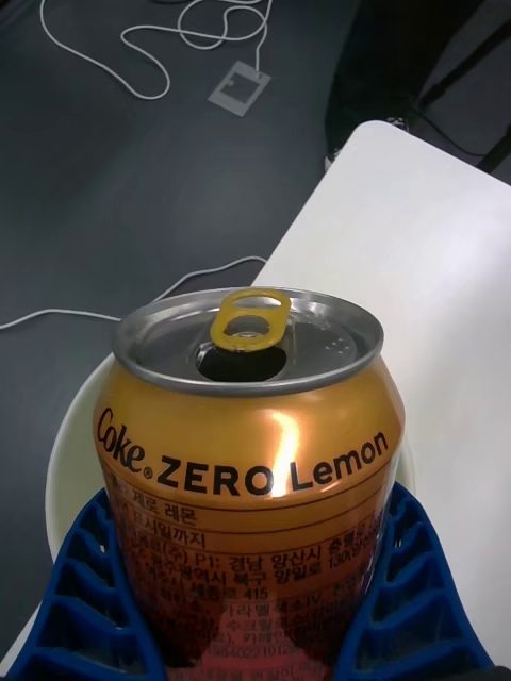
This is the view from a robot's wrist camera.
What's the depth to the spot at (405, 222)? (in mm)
578mm
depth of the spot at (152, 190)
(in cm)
146.2cm
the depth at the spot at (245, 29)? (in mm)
1734mm
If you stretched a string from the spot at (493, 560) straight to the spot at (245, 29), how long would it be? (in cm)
203.4cm
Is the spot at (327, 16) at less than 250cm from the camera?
Yes
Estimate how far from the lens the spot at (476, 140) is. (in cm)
156.7cm
